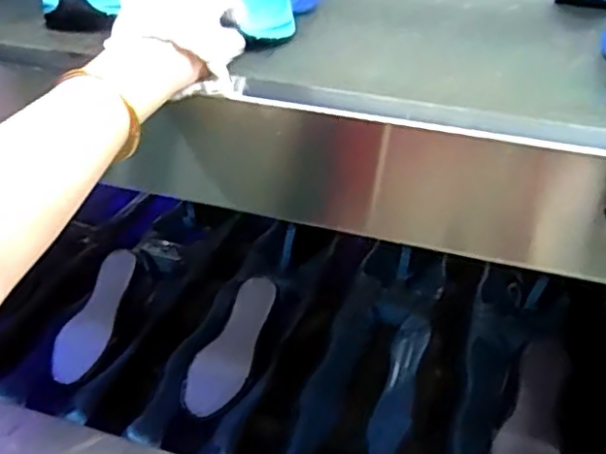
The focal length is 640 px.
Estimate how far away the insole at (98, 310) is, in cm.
89.4
